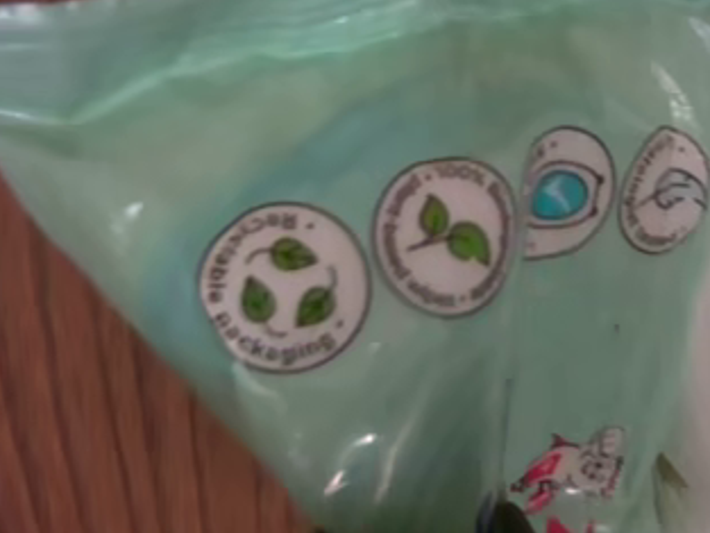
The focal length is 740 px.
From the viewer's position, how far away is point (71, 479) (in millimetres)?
174

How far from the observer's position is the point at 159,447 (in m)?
0.168

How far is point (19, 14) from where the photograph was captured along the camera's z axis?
140 millimetres

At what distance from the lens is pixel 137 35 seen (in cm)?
13.6

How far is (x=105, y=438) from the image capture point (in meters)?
0.170

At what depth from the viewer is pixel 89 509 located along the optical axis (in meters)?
0.176

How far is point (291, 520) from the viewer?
167 mm

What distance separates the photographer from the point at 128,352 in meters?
0.162
